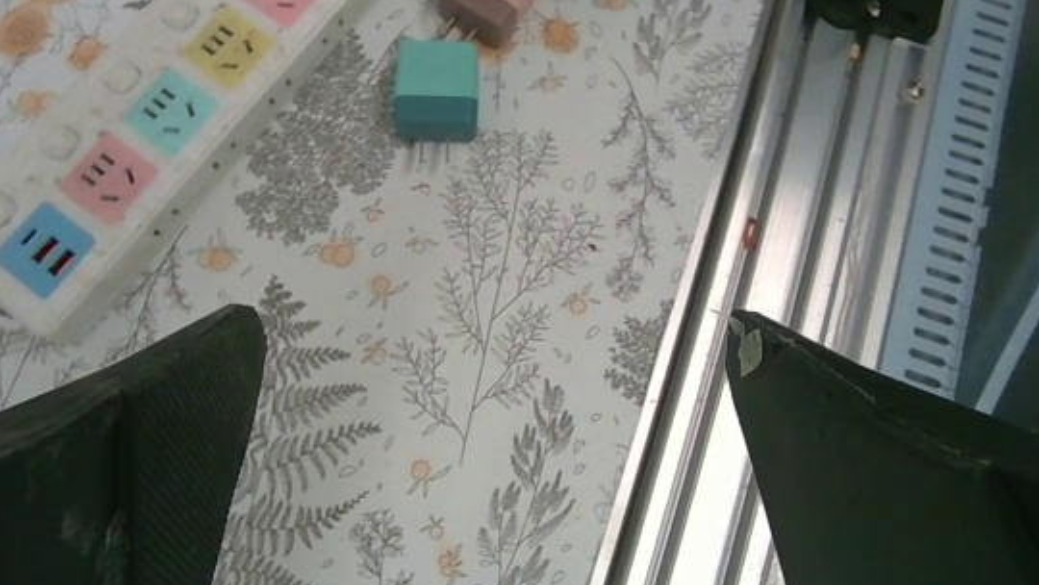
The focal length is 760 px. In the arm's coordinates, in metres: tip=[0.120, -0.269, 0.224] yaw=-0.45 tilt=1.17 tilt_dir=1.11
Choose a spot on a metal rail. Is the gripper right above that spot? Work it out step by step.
Metal rail: at (782, 268)
Going straight down, the gripper lands at: (487, 402)
Error right in the image ~ 0.148 m
Error up in the image ~ 0.067 m
Image right, in the arm's axes = (cos(yaw), sin(yaw)) = (cos(-0.45), sin(-0.45)) = (0.900, -0.435)
Image up, in the arm's axes = (-sin(yaw), cos(yaw)) = (0.435, 0.900)
Move = error right * image right + error up * image up = 0.148 * (0.900, -0.435) + 0.067 * (0.435, 0.900) = (0.162, -0.004) m
New position = tip + move = (0.120, -0.269) + (0.162, -0.004) = (0.282, -0.273) m
Distance to move = sqrt(0.162**2 + (-0.004)**2) = 0.162 m
Lined up (within 0.02 m)? 0.162 >= 0.02, so no
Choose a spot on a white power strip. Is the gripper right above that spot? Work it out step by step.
White power strip: at (166, 93)
Going straight down, the gripper lands at: (487, 402)
Error right in the image ~ -0.155 m
Error up in the image ~ 0.142 m
Image right, in the arm's axes = (cos(yaw), sin(yaw)) = (cos(-0.45), sin(-0.45)) = (0.900, -0.435)
Image up, in the arm's axes = (-sin(yaw), cos(yaw)) = (0.435, 0.900)
Move = error right * image right + error up * image up = -0.155 * (0.900, -0.435) + 0.142 * (0.435, 0.900) = (-0.078, 0.195) m
New position = tip + move = (0.120, -0.269) + (-0.078, 0.195) = (0.042, -0.074) m
Distance to move = sqrt((-0.078)**2 + 0.195**2) = 0.210 m
Lined up (within 0.02 m)? 0.210 >= 0.02, so no
